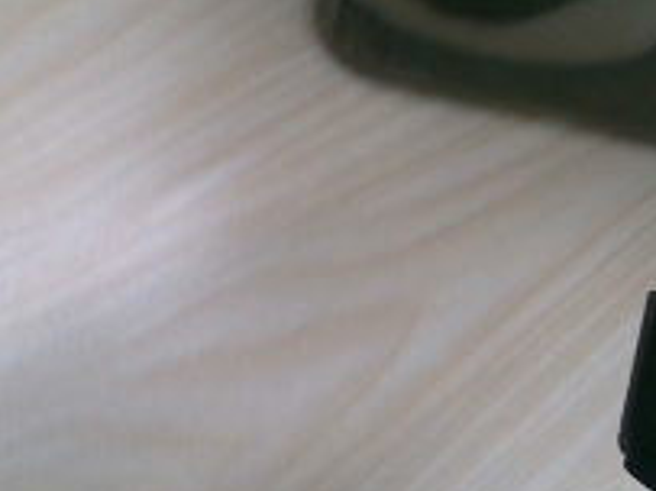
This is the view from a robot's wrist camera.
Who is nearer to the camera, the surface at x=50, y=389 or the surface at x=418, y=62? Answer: The surface at x=50, y=389
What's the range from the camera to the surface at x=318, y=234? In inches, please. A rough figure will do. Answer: ~7 in
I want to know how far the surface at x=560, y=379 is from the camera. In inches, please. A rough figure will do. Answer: ~7 in
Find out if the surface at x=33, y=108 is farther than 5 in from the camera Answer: Yes
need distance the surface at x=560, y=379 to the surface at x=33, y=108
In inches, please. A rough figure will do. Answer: ~6 in
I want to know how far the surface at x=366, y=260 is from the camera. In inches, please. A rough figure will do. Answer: ~7 in
